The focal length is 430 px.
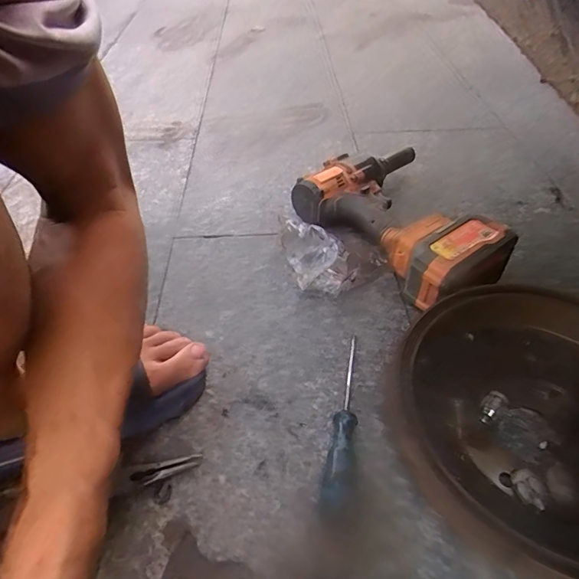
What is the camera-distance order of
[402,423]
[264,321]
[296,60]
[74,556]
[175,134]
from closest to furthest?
[74,556] → [402,423] → [264,321] → [175,134] → [296,60]

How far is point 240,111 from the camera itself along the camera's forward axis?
0.885 m

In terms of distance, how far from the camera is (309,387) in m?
0.446

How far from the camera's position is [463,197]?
2.107 ft

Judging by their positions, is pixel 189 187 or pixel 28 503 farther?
pixel 189 187

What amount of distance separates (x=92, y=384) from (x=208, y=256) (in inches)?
13.97

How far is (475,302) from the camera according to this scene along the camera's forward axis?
17.41 inches

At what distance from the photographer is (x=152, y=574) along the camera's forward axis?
335 mm

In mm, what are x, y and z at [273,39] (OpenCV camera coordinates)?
(-46, -694, 1200)

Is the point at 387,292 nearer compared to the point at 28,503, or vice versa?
the point at 28,503

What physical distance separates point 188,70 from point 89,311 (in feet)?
3.066

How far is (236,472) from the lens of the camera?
15.26 inches

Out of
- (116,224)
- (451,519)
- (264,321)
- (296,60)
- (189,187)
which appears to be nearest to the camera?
(116,224)

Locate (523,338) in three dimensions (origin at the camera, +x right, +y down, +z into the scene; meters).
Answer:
(0.241, 0.051, 0.445)

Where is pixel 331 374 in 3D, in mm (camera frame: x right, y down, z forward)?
(44, 90, 456)

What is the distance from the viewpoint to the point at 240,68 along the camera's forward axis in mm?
1035

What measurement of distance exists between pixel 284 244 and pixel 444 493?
328 mm

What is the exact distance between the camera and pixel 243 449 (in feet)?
1.317

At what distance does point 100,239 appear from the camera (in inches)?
10.76

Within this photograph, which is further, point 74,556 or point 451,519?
point 451,519

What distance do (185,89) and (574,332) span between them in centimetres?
86.2

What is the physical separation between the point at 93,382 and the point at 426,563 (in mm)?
284

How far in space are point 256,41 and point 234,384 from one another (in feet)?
3.398
